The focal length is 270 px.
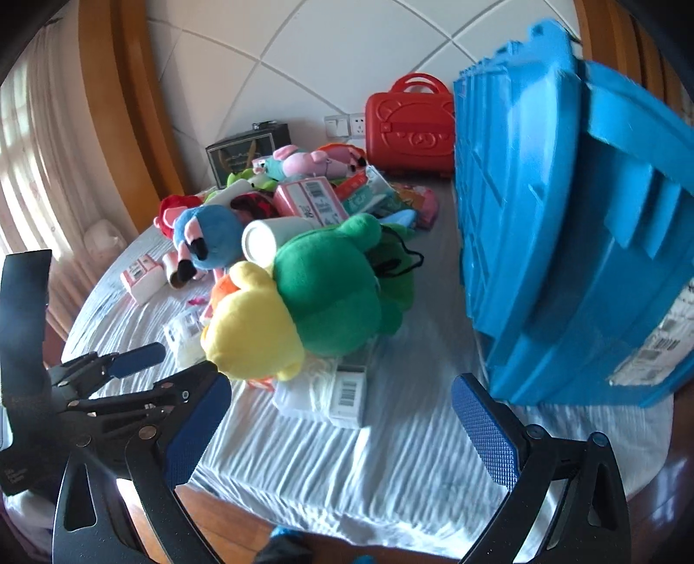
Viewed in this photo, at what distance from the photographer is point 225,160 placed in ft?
2.432

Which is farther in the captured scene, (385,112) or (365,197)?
(385,112)

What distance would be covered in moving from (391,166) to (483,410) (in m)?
0.639

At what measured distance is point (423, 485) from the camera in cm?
19.3

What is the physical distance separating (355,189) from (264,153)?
0.467 metres

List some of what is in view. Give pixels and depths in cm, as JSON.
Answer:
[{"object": "barcoded white packet", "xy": [347, 390], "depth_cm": 24.7}, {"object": "green plush", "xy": [330, 295], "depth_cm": 21.9}, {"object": "duck", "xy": [247, 329], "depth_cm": 19.4}]

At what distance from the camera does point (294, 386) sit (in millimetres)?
279

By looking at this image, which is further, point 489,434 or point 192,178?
point 192,178

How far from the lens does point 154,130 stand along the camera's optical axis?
669mm

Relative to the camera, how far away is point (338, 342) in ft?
0.785

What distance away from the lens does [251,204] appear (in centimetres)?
35.9

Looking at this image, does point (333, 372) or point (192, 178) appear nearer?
point (333, 372)

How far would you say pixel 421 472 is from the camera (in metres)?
0.202

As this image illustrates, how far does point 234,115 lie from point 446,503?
109.0 centimetres

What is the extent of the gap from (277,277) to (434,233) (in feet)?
1.091

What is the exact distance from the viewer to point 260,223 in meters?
0.249

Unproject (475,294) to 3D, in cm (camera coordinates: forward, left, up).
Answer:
(17.0, -9.2, 0.1)

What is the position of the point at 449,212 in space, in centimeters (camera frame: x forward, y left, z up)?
(48.8, -21.5, 16.8)
